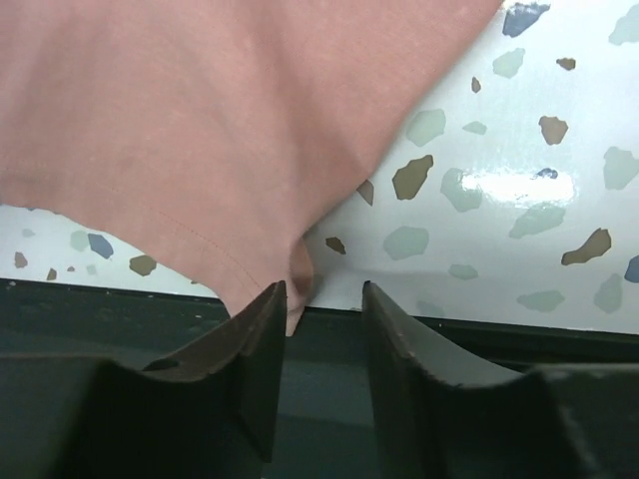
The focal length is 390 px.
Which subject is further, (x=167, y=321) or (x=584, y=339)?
(x=167, y=321)

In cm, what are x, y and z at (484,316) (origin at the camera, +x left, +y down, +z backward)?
(-6.9, 3.1, -17.1)

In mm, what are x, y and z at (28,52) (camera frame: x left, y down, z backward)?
(131, -85, -170)

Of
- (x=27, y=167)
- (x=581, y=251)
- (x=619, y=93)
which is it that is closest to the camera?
(x=619, y=93)

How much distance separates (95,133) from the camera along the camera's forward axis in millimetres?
178

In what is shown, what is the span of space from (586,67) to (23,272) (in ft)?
0.942

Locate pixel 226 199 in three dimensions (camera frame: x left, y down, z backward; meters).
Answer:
(0.045, -0.021, -0.174)

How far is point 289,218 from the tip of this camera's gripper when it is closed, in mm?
35

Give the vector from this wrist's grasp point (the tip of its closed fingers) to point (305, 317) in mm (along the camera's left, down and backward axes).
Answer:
(9, 17, -40)

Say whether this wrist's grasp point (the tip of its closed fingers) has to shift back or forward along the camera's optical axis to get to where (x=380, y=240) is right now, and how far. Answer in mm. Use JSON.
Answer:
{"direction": "forward", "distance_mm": 20}

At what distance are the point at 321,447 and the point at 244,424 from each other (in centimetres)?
15.2

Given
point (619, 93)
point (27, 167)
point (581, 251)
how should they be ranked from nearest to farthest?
point (619, 93) → point (581, 251) → point (27, 167)

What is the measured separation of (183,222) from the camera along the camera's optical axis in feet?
0.605

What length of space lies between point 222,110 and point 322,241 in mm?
68

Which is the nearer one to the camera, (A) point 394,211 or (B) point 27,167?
(A) point 394,211

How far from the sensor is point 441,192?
0.156 meters

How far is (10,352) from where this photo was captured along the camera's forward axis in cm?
24.2

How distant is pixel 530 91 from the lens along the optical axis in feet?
0.451

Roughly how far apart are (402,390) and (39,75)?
0.201 meters

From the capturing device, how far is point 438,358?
78mm

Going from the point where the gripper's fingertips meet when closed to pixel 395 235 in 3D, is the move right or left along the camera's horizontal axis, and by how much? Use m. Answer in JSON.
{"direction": "right", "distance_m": 0.030}

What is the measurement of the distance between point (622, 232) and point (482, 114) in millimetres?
70

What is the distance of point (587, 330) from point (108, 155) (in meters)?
0.225

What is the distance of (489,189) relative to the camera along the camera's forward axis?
152 millimetres

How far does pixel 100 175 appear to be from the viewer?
185 millimetres

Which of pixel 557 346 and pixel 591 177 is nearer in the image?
pixel 591 177

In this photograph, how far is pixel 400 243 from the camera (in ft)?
0.550
